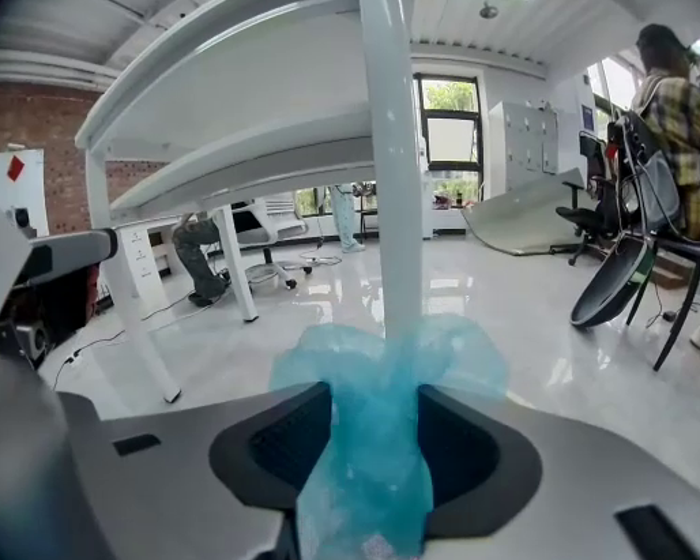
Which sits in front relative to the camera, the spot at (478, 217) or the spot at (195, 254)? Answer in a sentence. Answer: The spot at (195, 254) is closest.
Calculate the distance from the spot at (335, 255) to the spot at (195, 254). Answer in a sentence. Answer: I'd say 1302 mm.
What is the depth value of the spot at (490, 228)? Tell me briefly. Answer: Roughly 1970 mm from the viewpoint.
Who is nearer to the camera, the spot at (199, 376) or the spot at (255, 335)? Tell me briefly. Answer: Closer: the spot at (199, 376)
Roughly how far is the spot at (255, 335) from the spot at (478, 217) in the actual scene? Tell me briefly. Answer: Best guess: 2479 mm.
